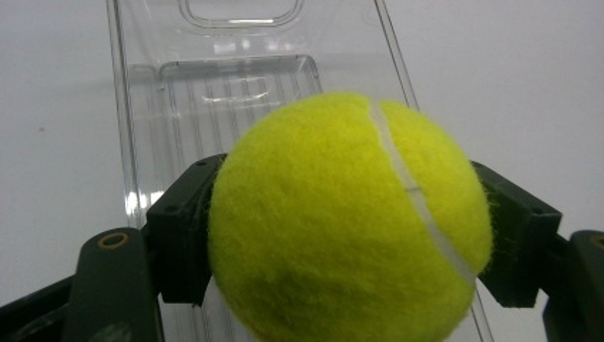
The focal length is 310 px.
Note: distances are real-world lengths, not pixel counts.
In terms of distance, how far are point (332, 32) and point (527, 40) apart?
0.167 m

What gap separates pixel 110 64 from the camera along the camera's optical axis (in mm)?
174

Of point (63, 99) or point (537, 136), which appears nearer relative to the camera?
point (63, 99)

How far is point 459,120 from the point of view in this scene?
0.214 metres

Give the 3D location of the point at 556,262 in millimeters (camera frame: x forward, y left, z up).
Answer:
(68, -57, -20)

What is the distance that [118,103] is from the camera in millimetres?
169

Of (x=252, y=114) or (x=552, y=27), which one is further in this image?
(x=552, y=27)

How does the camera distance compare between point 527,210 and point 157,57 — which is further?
point 157,57

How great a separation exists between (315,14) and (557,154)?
20.3 cm

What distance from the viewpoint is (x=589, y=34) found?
0.266 meters

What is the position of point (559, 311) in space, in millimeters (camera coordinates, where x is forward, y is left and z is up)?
(66, -56, -30)

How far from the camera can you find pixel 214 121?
0.574 feet

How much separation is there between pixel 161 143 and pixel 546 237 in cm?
16.5

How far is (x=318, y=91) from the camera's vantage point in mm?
195

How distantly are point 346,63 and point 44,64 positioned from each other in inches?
6.86

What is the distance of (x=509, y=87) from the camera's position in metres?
0.232

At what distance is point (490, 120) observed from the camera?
0.723 ft

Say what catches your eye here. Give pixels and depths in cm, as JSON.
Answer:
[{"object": "tray", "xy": [214, 91], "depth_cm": 17.9}, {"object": "ball", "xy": [342, 228], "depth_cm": 4.9}]
